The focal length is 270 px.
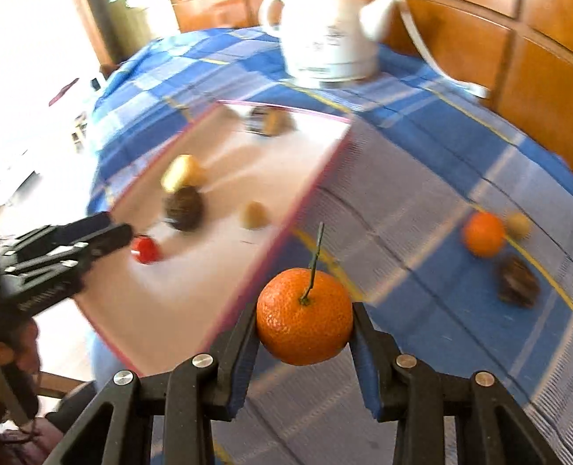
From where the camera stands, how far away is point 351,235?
0.728ft

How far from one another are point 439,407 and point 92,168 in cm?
50.7

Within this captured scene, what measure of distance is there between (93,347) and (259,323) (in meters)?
0.230

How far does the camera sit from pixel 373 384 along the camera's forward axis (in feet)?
0.234

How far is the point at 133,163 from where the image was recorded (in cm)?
34.1

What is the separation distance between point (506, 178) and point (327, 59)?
0.933 ft

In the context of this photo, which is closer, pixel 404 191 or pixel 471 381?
pixel 471 381

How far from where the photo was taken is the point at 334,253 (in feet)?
0.706

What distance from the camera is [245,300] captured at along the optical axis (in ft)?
0.629

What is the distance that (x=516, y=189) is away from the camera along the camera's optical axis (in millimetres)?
224

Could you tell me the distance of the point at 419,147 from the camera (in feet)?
0.884

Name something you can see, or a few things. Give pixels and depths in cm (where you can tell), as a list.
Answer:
- green stem (313, 267)
- blue cloth (442, 296): 18.4 cm

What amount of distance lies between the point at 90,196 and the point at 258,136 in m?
0.257

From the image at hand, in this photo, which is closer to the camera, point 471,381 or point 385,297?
point 471,381

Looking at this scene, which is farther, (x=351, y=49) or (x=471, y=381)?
(x=351, y=49)

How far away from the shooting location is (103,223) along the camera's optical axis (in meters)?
0.208

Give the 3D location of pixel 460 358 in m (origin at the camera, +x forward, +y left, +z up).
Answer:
(0.155, -0.128, -0.095)

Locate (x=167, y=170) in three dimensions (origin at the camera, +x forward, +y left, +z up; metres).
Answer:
(0.302, 0.145, 0.076)
